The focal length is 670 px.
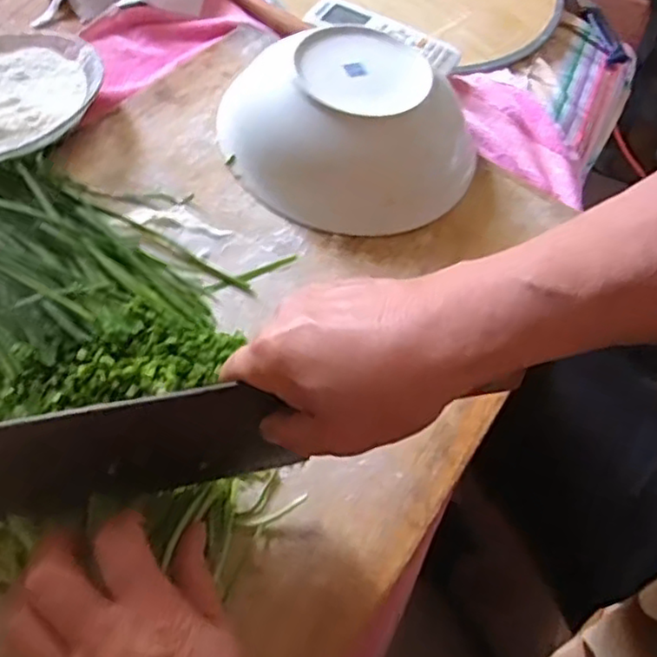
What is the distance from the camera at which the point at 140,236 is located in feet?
1.505

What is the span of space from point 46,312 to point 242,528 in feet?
0.546

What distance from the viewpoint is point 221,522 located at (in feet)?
1.250

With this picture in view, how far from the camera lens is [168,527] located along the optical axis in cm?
36.8

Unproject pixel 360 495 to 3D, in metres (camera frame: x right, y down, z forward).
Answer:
(0.018, 0.093, 0.407)

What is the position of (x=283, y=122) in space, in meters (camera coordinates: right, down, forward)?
(-0.033, -0.152, 0.471)

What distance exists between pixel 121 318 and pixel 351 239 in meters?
0.175

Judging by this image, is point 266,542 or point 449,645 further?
point 449,645

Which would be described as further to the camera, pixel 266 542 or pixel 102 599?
pixel 266 542

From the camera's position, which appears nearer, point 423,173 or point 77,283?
point 77,283

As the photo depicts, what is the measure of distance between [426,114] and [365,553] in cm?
30.2

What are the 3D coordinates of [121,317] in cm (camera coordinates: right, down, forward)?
(-12.6, -0.9, 40.3)

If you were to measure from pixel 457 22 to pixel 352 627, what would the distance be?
21.99 inches

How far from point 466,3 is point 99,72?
0.391 m

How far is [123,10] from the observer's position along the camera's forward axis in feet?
1.929

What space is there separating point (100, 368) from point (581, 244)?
0.262 meters

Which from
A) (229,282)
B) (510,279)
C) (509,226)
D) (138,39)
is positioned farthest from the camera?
(138,39)

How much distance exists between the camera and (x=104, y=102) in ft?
1.699

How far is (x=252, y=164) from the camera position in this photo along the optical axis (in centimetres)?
49.0

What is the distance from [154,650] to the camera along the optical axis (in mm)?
306

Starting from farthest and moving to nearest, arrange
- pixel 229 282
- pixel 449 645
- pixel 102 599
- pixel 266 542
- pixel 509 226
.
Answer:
pixel 449 645 → pixel 509 226 → pixel 229 282 → pixel 266 542 → pixel 102 599

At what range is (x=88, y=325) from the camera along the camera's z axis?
1.291ft

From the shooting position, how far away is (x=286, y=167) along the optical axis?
0.481 meters
